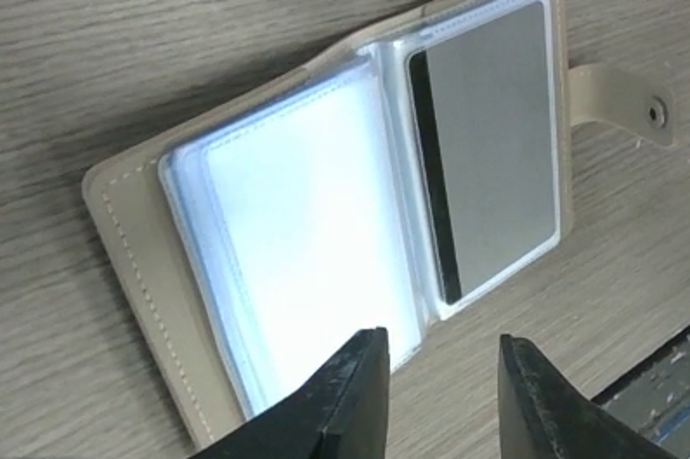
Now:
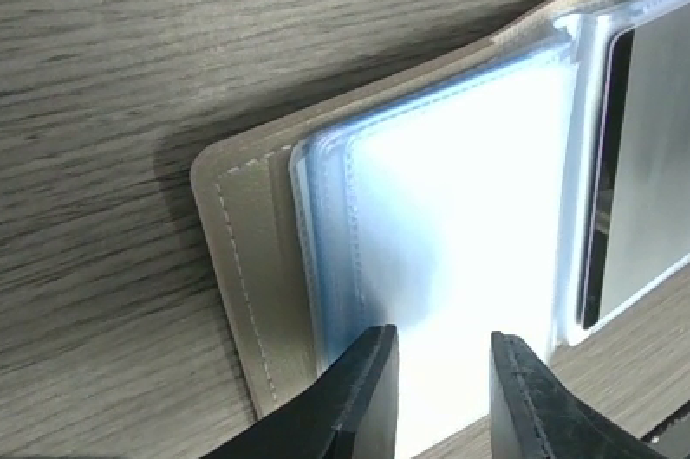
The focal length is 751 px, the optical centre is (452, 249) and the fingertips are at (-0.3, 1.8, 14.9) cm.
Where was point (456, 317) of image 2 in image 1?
[329, 296]
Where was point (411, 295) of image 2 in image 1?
[285, 278]
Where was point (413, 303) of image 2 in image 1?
[288, 285]
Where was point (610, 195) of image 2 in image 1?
[442, 188]
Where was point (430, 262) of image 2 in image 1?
[295, 250]
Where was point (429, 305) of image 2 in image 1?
[302, 286]
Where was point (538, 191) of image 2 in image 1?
[371, 185]
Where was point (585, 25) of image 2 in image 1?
[383, 49]
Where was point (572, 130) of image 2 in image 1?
[391, 134]
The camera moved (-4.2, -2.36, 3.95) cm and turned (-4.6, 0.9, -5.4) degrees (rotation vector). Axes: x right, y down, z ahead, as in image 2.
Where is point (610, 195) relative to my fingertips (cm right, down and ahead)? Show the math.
Same point in image 1: (442, 188)
Lens distortion: small
Without the rotation = (442, 188) rotated by (4.6, -0.9, 5.4) degrees = (439, 126)
Disparity in x = 439 - 610 = -171 px
Pixels from centre = 439 - 452 = -13 px
Depth = (focal length * move right - pixels from centre * move ahead) / disparity = (751 * (-4.2) - (-13) * 3.95) / (-171) = (-3154.2 - (-51.35)) / (-171) = -3102.85 / (-171) = 18.1 cm
Right of the camera = (x - centre x) * depth / focal length = (610 - 452) * 18.1 / 751 = 3.8 cm
Down from the camera = (y - centre y) * depth / focal length = (195 - 249) * 18.1 / 751 = -1.3 cm
Offset = (right, down, depth) - fingertips = (3.8, -1.3, 18.1) - (-0.3, 1.8, 14.9) = (4.1, -3.1, 3.2) cm
Between the fingers? no
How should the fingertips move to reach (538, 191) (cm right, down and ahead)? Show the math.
Same point in image 1: (371, 185)
Lens distortion: small
Without the rotation = (371, 185) rotated by (4.6, -0.9, 5.4) degrees = (367, 116)
Disparity in x = 367 - 538 = -171 px
Pixels from centre = 367 - 452 = -85 px
Depth = (focal length * move right - pixels from centre * move ahead) / disparity = (751 * (-4.2) - (-85) * 3.95) / (-171) = (-3154.2 - (-335.75)) / (-171) = -2818.45 / (-171) = 16.5 cm
Right of the camera = (x - centre x) * depth / focal length = (538 - 452) * 16.5 / 751 = 1.9 cm
Down from the camera = (y - centre y) * depth / focal length = (191 - 249) * 16.5 / 751 = -1.3 cm
Offset = (right, down, depth) - fingertips = (1.9, -1.3, 16.5) - (-0.3, 1.8, 14.9) = (2.2, -3.1, 1.6) cm
Between the fingers? no
